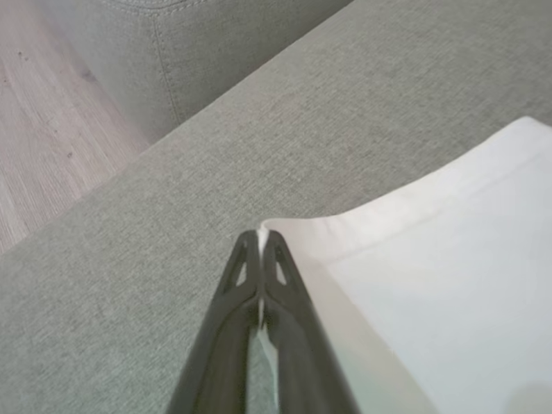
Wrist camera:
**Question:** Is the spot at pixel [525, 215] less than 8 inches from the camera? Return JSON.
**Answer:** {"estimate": true}

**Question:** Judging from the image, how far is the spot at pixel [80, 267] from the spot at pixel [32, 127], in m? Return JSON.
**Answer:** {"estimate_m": 0.683}

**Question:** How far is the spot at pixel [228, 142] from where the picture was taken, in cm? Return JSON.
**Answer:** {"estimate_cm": 17.0}

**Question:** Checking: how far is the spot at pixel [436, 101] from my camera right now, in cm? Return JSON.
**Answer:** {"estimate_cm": 15.7}

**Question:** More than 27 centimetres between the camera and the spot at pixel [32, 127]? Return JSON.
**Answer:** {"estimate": true}

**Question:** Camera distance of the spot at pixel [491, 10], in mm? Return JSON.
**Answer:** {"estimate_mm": 174}

